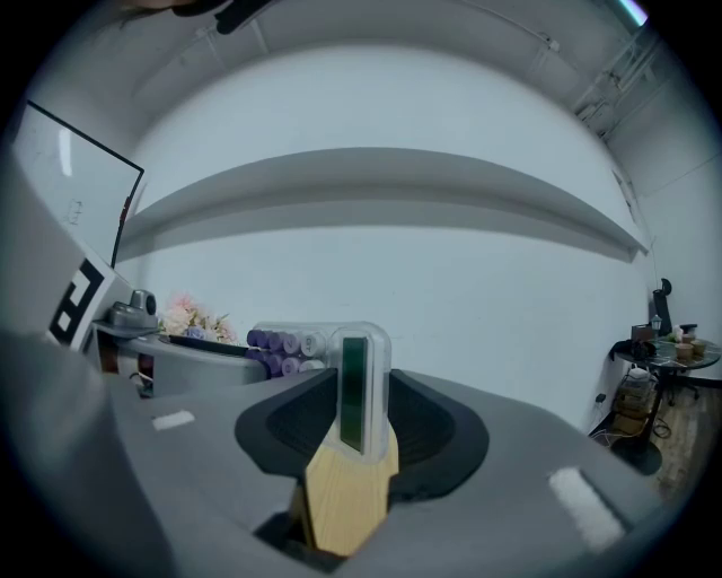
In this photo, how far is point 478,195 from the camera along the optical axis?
20.20 inches

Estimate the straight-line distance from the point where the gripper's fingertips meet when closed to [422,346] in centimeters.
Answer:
41.4

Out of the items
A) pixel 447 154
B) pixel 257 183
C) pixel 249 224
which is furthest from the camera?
pixel 249 224

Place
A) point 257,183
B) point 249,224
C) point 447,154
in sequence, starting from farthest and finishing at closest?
point 249,224, point 257,183, point 447,154

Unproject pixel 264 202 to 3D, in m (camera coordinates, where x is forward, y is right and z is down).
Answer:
(0.521, -0.354, -0.295)

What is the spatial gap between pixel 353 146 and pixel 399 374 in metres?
0.489

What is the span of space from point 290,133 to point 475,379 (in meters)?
0.931

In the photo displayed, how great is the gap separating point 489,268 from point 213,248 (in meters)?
0.979

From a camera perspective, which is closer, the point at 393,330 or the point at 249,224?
the point at 393,330

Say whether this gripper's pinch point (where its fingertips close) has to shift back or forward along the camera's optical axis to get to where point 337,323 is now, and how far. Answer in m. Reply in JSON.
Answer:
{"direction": "forward", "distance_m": 0.370}

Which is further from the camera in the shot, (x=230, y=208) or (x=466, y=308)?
(x=230, y=208)

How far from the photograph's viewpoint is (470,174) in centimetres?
42.3

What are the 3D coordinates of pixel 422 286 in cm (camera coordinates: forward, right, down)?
(48.4, 17.1, 0.2)

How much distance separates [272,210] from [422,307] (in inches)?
22.97

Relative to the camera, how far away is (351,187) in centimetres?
51.8

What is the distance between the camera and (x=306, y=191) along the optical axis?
0.520 meters

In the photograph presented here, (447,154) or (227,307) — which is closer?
(447,154)

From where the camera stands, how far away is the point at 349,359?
0.337 feet

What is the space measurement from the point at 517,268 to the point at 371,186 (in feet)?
1.916

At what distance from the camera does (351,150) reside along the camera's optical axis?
372 mm

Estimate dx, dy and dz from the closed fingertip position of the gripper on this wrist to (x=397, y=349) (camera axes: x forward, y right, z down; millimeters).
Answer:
(356, 103, 129)

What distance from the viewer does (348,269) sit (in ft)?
1.621

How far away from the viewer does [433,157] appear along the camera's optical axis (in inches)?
14.93

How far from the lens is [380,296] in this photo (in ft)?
1.585

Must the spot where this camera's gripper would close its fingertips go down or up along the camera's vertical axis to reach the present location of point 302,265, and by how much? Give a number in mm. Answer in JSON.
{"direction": "up", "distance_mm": 112}

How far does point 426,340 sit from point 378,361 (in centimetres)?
42.1

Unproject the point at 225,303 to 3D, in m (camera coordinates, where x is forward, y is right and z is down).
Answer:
(0.488, -0.476, 0.061)
